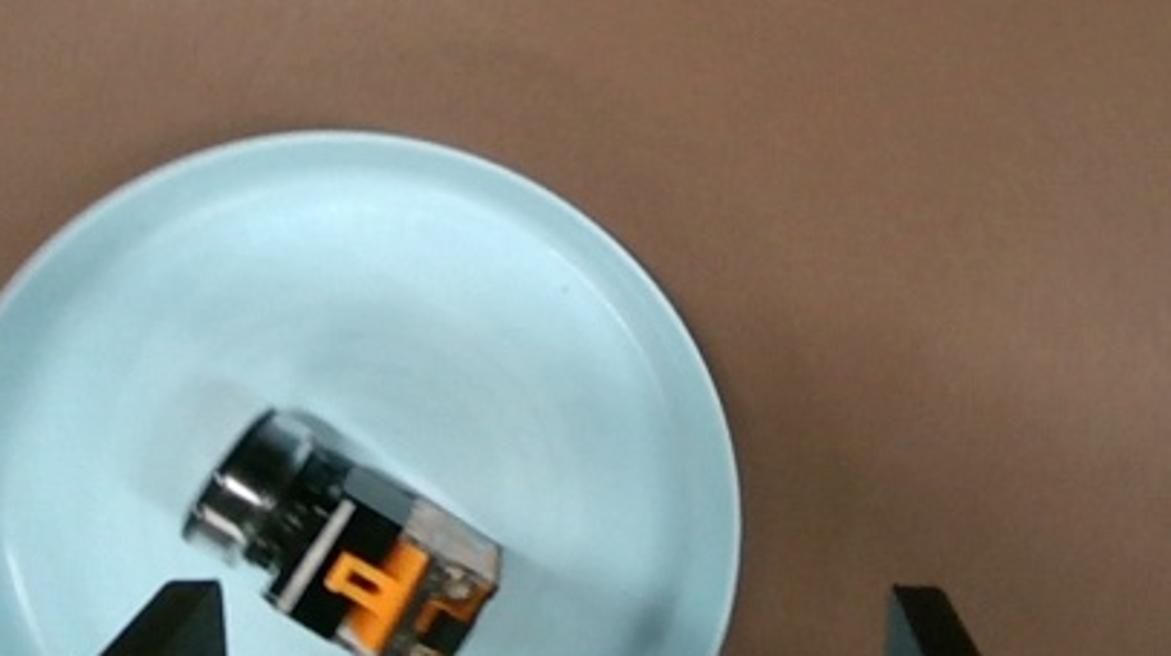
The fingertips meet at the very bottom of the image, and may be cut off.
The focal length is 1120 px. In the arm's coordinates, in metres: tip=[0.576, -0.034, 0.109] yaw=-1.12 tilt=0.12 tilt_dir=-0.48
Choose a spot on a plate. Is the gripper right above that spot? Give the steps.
Plate: at (388, 284)
Where the gripper would land: (540, 469)
Error right in the picture ≈ -0.035 m
Error up in the picture ≈ 0.047 m
Picture right, in the arm's axes = (cos(yaw), sin(yaw)) = (cos(-1.12), sin(-1.12)) = (0.436, -0.900)
Picture up, in the arm's axes = (-sin(yaw), cos(yaw)) = (0.900, 0.436)
Move = error right * picture right + error up * picture up = -0.035 * (0.436, -0.900) + 0.047 * (0.900, 0.436) = (0.027, 0.052) m
Goal = tip + move = (0.576, -0.034) + (0.027, 0.052) = (0.603, 0.018) m
Distance to move = sqrt(0.027^2 + 0.052^2) = 0.059 m
Lined up (within 0.02 m)? 0.059 >= 0.02, so no
